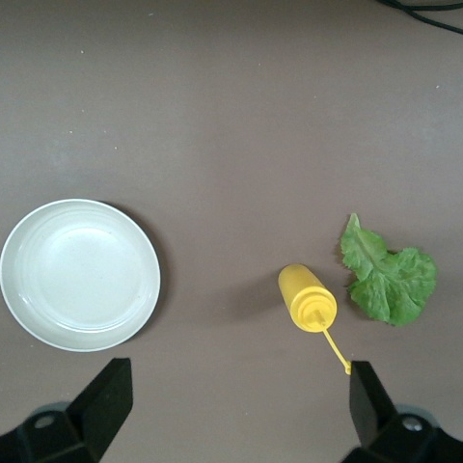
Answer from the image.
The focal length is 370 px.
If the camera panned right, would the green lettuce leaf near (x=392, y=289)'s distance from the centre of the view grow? no
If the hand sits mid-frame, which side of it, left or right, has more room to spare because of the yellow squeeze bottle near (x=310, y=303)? left
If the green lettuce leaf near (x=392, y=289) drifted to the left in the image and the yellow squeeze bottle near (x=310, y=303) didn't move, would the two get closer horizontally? yes
